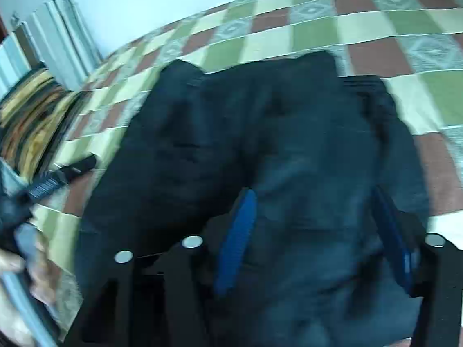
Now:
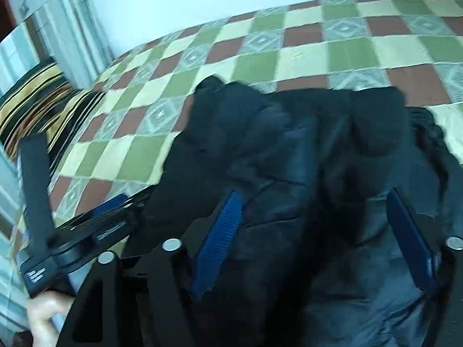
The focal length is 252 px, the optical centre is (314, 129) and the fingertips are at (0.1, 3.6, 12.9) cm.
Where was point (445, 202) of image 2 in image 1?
[384, 172]
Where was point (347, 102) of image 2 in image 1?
[281, 71]
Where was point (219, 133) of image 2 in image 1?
[161, 109]
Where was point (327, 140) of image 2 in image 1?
[254, 108]
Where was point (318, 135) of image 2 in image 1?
[246, 104]
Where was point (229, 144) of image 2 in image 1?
[168, 120]
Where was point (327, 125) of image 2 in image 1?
[255, 94]
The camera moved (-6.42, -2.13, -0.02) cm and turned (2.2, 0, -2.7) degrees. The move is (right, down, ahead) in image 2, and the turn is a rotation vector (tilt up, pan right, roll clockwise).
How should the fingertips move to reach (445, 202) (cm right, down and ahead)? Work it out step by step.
Same point in image 1: (384, 172)
Lens distortion: too large to triangulate
Estimated depth ~ 20.6 cm
Right of the camera ~ 12.3 cm
Down from the camera ~ 6.9 cm
Offset = (right, down, depth) - fingertips = (12.3, 6.9, 20.6) - (0.1, 3.6, 12.9) = (12.2, 3.3, 7.7) cm
Would closing now pinch that exact spot? no
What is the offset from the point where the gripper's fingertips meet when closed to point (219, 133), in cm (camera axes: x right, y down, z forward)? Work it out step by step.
Same point in image 1: (161, 109)
Lens distortion: too large to triangulate
Estimated depth ~ 19.2 cm
Right of the camera ~ -7.6 cm
Down from the camera ~ 0.2 cm
Offset = (right, down, depth) - fingertips = (-7.6, 0.2, 19.2) - (0.1, 3.6, 12.9) = (-7.7, -3.4, 6.3) cm
Would closing now pinch that exact spot? no
